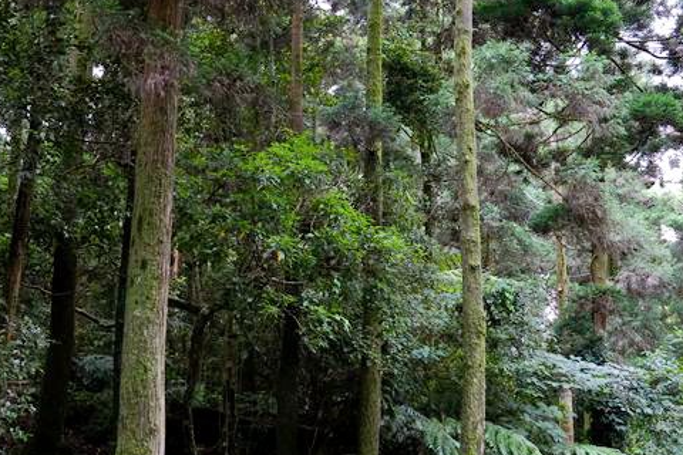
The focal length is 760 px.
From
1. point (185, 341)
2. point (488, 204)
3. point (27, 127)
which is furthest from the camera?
point (488, 204)

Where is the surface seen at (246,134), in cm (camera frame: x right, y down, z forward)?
(-112, -110, 900)

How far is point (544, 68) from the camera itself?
14.2m

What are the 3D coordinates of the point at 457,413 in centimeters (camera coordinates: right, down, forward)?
(166, 266, 1095)

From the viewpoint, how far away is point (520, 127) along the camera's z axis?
45.1ft

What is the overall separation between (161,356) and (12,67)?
2954 mm

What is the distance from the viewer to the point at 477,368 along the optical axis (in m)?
8.99

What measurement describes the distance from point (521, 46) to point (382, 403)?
21.7ft

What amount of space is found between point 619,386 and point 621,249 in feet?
13.5

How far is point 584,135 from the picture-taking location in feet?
48.6

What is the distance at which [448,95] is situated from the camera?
11.3 meters

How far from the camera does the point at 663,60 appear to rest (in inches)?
584

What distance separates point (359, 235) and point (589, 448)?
21.0 ft

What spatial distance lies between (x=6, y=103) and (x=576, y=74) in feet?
31.6

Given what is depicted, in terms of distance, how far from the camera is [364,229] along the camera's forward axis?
8578 millimetres

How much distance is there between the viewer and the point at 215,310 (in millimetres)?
9009

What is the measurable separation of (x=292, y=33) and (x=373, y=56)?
46.9 inches

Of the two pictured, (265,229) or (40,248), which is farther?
(40,248)

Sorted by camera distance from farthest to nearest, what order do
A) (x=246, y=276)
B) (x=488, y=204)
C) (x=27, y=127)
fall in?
1. (x=488, y=204)
2. (x=246, y=276)
3. (x=27, y=127)

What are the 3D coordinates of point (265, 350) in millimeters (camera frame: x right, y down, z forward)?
(-1097, 1766, 10915)

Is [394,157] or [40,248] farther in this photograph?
[394,157]

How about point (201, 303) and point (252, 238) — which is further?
point (201, 303)

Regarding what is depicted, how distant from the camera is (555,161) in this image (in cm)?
1521
